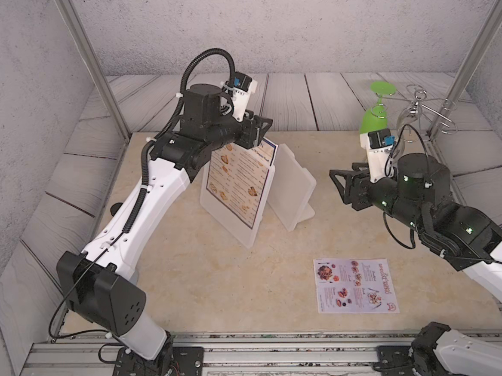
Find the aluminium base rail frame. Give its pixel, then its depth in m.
(241, 360), 0.762 m
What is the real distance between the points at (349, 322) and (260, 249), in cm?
29.7
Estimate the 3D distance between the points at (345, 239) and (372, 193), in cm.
41.8
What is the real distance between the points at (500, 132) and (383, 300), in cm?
58.5
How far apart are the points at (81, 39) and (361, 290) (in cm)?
105.9
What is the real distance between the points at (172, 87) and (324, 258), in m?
0.745
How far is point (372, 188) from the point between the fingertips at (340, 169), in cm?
10.9
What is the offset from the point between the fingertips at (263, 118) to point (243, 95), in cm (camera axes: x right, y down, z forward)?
-4.1, -3.5, -9.7
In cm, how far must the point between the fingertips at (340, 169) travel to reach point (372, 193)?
11.2
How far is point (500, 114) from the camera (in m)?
0.927
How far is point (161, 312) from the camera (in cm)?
83.2
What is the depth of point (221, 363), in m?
0.758
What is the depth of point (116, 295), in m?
0.418
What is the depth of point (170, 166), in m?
0.515
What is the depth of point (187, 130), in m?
0.575
